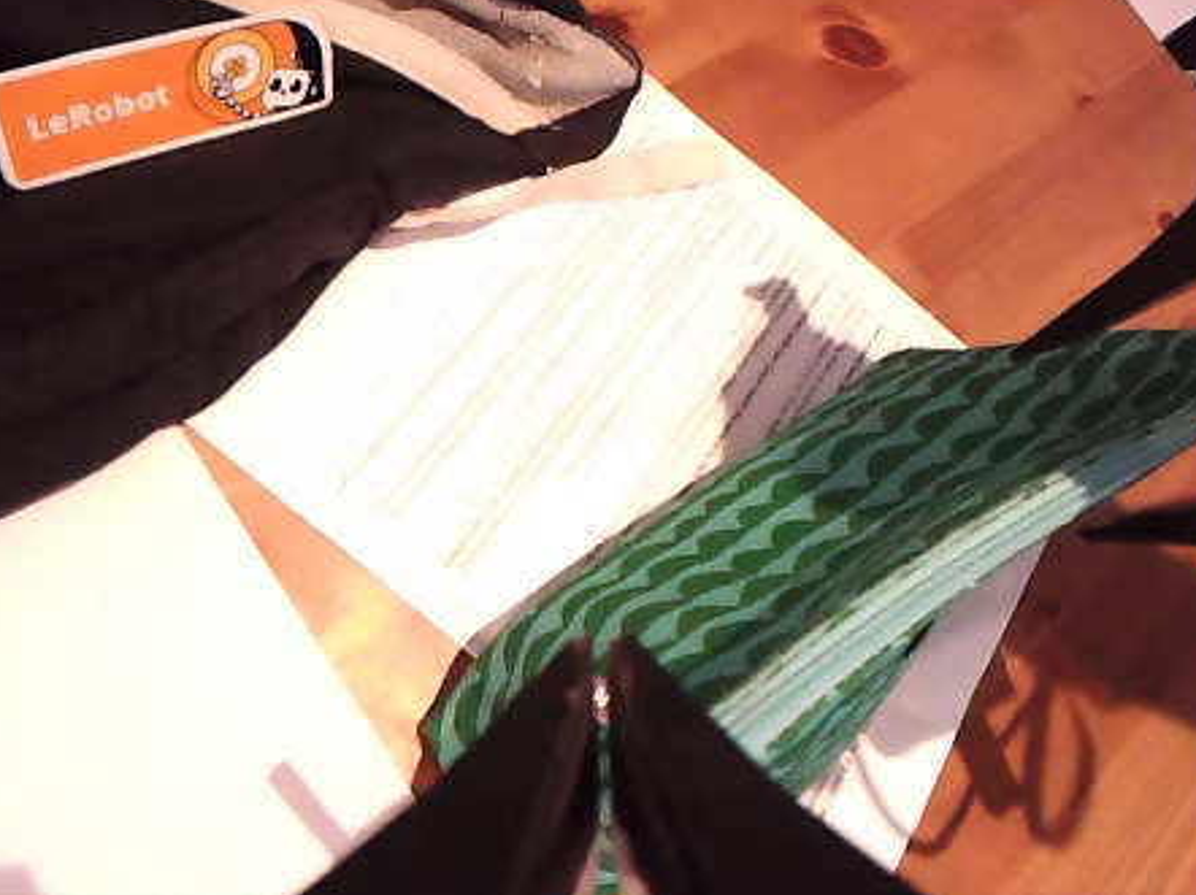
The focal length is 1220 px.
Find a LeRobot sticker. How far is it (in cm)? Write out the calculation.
Pixel: (98, 109)
Endpoints: (146, 39), (173, 147)
Size in pixels = √((173 − 146)² + (147 − 39)²) = 111 px
Real size ≈ 3.2 cm
Distance from the camera = focal length × real size ÷ size in pixels = 1220 × 3.2 ÷ 111 = 35.2 cm
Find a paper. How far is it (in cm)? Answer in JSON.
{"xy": [507, 382], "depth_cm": 38.3}
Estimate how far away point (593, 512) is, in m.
0.38
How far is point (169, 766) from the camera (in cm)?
31.3
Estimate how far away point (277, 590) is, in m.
0.34
